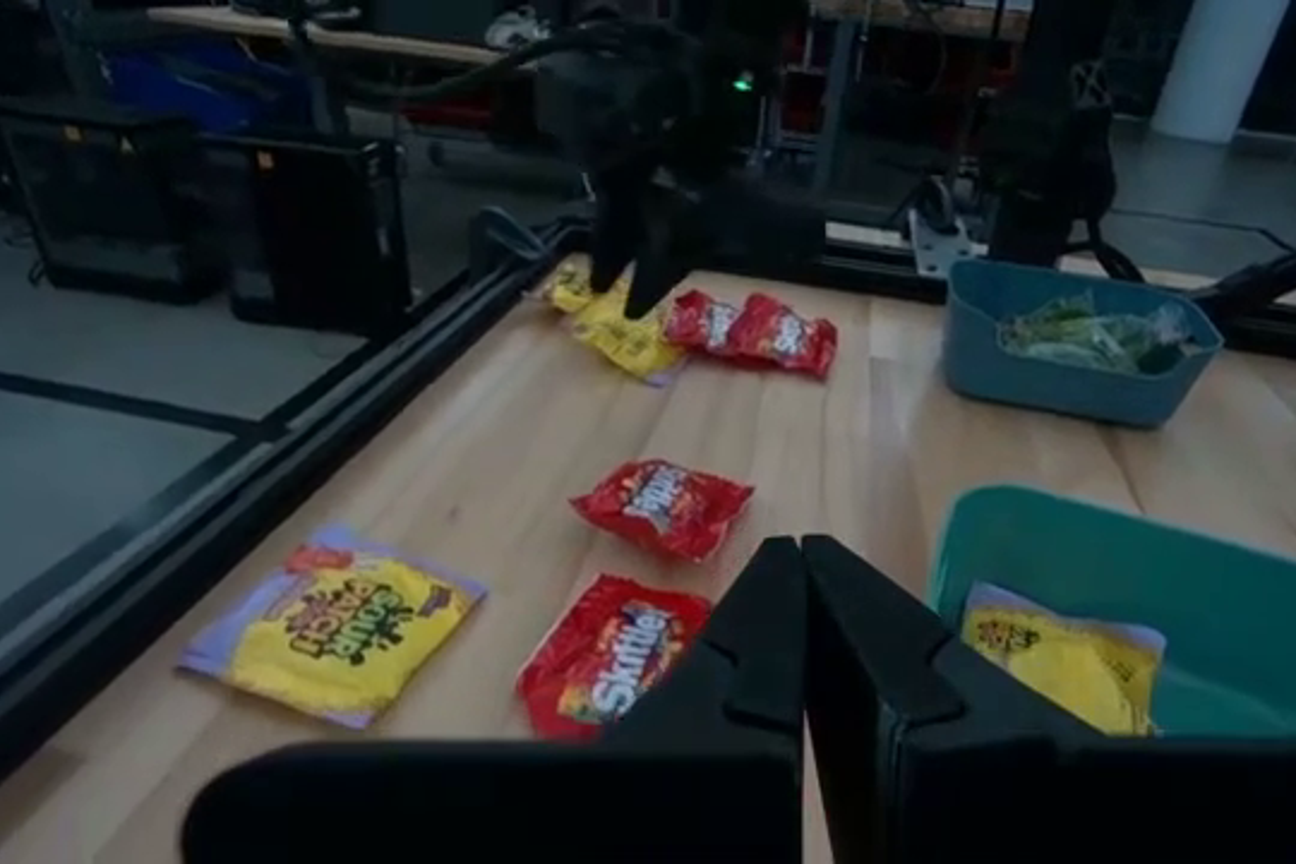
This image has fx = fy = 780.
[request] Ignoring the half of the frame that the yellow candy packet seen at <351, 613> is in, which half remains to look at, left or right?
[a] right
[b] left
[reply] [a]
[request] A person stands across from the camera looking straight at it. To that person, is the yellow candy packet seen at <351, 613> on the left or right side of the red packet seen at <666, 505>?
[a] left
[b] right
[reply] [b]
